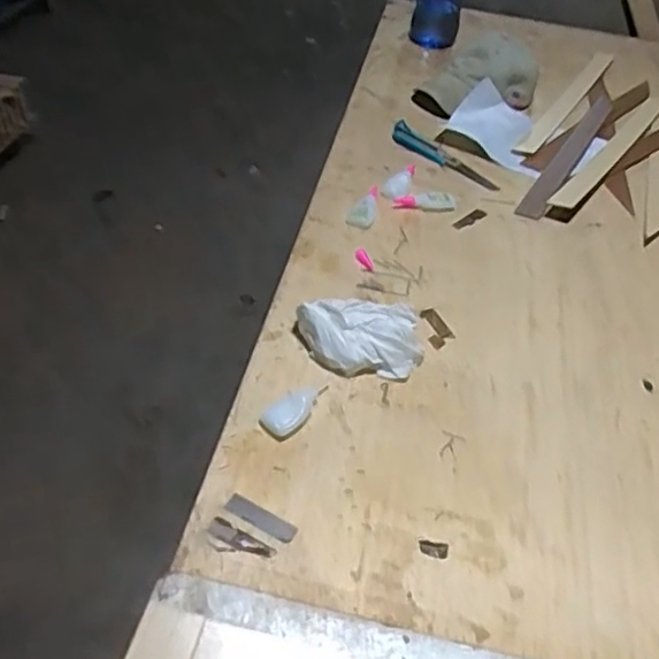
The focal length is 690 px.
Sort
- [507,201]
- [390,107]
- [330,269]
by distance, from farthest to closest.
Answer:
[390,107], [507,201], [330,269]

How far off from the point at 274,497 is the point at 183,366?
1.387 meters

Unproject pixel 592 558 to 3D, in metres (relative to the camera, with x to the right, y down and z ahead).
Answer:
(0.271, 0.236, 0.717)

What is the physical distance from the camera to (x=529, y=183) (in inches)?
47.61

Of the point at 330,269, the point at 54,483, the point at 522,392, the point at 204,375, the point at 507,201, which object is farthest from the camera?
the point at 204,375

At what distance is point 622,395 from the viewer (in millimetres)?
878

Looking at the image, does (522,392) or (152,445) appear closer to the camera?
(522,392)

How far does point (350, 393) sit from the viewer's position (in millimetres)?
839

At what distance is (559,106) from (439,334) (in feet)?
2.508

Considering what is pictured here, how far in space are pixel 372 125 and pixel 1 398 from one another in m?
1.264

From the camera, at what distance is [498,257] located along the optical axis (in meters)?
1.070

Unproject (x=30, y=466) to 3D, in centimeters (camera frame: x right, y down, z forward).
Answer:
(-75.7, 34.7, 173.7)

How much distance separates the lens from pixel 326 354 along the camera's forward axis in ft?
2.806

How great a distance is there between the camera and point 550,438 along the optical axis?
2.705 ft

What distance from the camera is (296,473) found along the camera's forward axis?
2.460ft

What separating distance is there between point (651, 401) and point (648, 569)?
24.4 cm

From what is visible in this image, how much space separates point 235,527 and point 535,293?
0.559 meters

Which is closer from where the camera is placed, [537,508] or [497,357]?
[537,508]

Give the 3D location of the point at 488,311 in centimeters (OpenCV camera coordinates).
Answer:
(22.4, -2.6, 97.5)

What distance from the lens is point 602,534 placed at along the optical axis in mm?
738

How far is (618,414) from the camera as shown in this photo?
0.858m

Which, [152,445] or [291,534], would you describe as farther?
[152,445]

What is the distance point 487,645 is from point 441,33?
4.483ft
